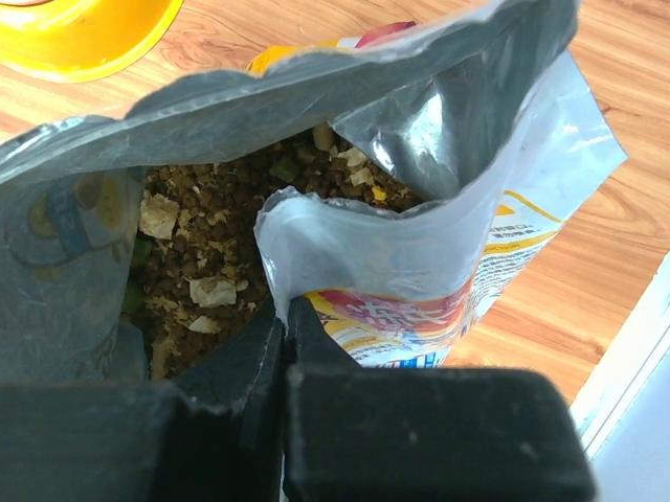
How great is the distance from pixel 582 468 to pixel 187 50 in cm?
35.5

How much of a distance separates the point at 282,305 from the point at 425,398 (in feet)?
0.304

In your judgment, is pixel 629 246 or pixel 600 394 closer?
pixel 629 246

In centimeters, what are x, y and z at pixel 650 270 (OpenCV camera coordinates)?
(25.4, 1.6, 37.6)

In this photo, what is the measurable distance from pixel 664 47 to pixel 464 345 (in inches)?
10.37

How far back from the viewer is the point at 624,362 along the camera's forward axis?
1.420 feet

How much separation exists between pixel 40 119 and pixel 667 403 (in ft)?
1.986

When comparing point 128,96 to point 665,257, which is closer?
point 128,96

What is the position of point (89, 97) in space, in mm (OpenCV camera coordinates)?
(-189, -118, 331)

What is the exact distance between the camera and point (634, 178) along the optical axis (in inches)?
13.89

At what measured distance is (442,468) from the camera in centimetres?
3.0

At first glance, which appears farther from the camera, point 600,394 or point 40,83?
point 600,394

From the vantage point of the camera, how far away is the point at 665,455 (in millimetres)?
426

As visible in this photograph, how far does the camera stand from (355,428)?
0.032 metres

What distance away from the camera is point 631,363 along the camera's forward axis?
44.4 centimetres

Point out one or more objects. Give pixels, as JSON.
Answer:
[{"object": "white printed bag", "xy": [412, 245]}]

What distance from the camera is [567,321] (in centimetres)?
38.9

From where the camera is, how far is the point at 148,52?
1.055 ft
